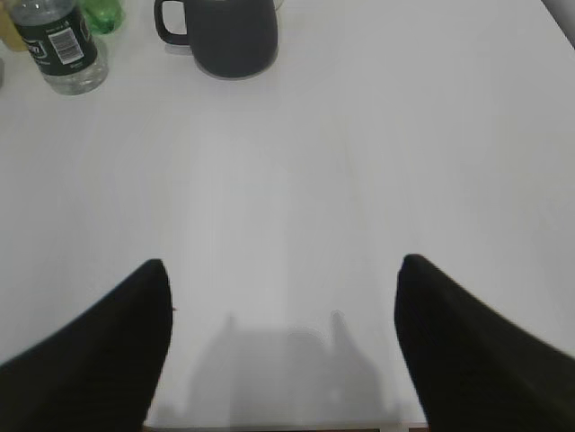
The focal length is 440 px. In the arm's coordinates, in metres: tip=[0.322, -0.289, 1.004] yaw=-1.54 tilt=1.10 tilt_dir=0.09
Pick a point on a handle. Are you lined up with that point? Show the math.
Handle: at (176, 40)
Going straight down, the gripper lands at: (314, 426)
Gap right in the picture ≈ -0.115 m
Gap up in the picture ≈ 0.337 m
Picture right, in the arm's axes = (cos(yaw), sin(yaw)) = (cos(-1.54), sin(-1.54)) = (0.031, -1.000)
Picture up, in the arm's axes = (-sin(yaw), cos(yaw)) = (1.000, 0.031)
Move = gap right · picture right + gap up · picture up = -0.115 · (0.031, -1.000) + 0.337 · (1.000, 0.031) = (0.333, 0.125) m
Target = tip + move = (0.322, -0.289) + (0.333, 0.125) = (0.655, -0.164) m
Distance to move = √(0.333² + 0.125²) = 0.356 m
Lined up (within 0.02 m)? 0.356 ≥ 0.02, so no
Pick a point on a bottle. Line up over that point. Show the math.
Bottle: at (52, 27)
Going straight down, the gripper lands at: (314, 426)
Gap right in the picture ≈ -0.191 m
Gap up in the picture ≈ 0.279 m
Picture right, in the arm's axes = (cos(yaw), sin(yaw)) = (cos(-1.54), sin(-1.54)) = (0.031, -1.000)
Picture up, in the arm's axes = (-sin(yaw), cos(yaw)) = (1.000, 0.031)
Move = gap right · picture right + gap up · picture up = -0.191 · (0.031, -1.000) + 0.279 · (1.000, 0.031) = (0.273, 0.200) m
Target = tip + move = (0.322, -0.289) + (0.273, 0.200) = (0.595, -0.089) m
Distance to move = √(0.273² + 0.200²) = 0.338 m
Lined up before moving (within 0.02 m)? 0.338 ≥ 0.02, so no
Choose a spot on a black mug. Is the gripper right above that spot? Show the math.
Black mug: at (230, 38)
Going straight down, the gripper lands at: (314, 426)
Gap right in the picture ≈ -0.057 m
Gap up in the picture ≈ 0.309 m
Picture right, in the arm's axes = (cos(yaw), sin(yaw)) = (cos(-1.54), sin(-1.54)) = (0.031, -1.000)
Picture up, in the arm's axes = (-sin(yaw), cos(yaw)) = (1.000, 0.031)
Move = gap right · picture right + gap up · picture up = -0.057 · (0.031, -1.000) + 0.309 · (1.000, 0.031) = (0.307, 0.067) m
Target = tip + move = (0.322, -0.289) + (0.307, 0.067) = (0.629, -0.222) m
Distance to move = √(0.307² + 0.067²) = 0.314 m
Lined up (within 0.02 m)? 0.314 ≥ 0.02, so no
